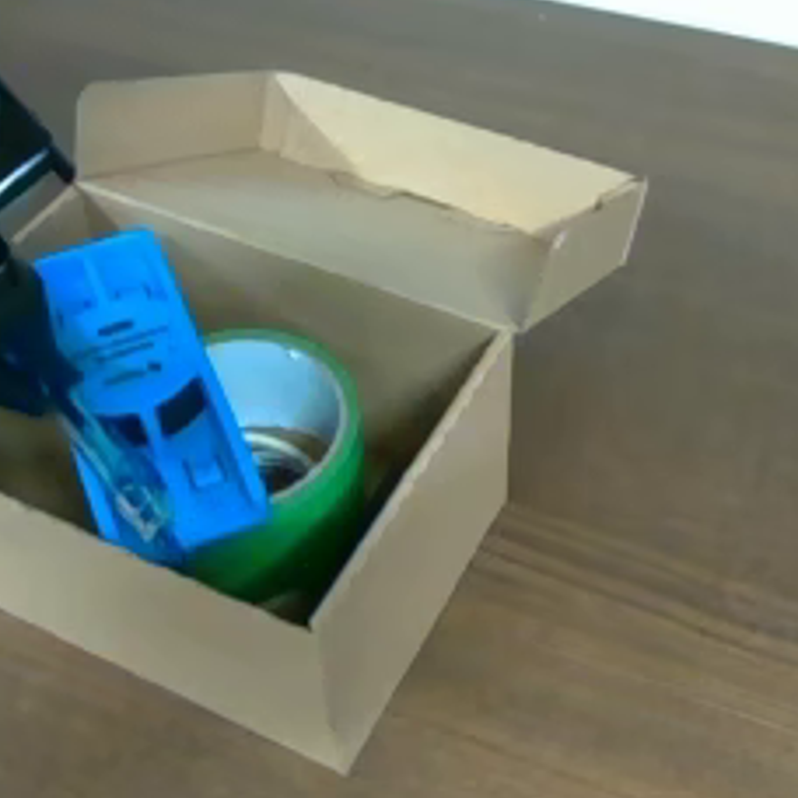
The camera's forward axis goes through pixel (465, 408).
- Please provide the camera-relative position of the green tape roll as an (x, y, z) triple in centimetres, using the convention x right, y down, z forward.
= -6.6, -0.6, 43.1
